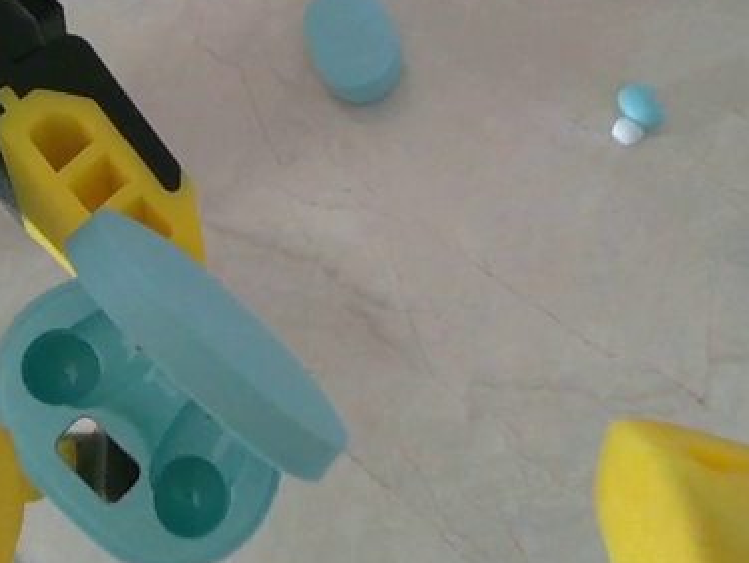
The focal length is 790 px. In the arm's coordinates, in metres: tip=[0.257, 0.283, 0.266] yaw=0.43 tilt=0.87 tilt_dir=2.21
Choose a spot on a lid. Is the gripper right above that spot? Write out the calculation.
Lid: pixel (163, 300)
Where the gripper would land: (457, 477)
Gap right in the picture ≈ -0.025 m
Gap up in the picture ≈ 0.024 m
Picture right, in the arm's axes = (cos(yaw), sin(yaw)) = (cos(0.43), sin(0.43)) = (0.909, 0.417)
Picture up, in the arm's axes = (-sin(yaw), cos(yaw)) = (-0.417, 0.909)
Move = gap right · picture right + gap up · picture up = -0.025 · (0.909, 0.417) + 0.024 · (-0.417, 0.909) = (-0.033, 0.011) m
New position = tip + move = (0.257, 0.283) + (-0.033, 0.011) = (0.224, 0.294) m
Length of the move = √((-0.033)² + 0.011²) = 0.035 m
Lined up (within 0.02 m)? 0.035 ≥ 0.02, so no
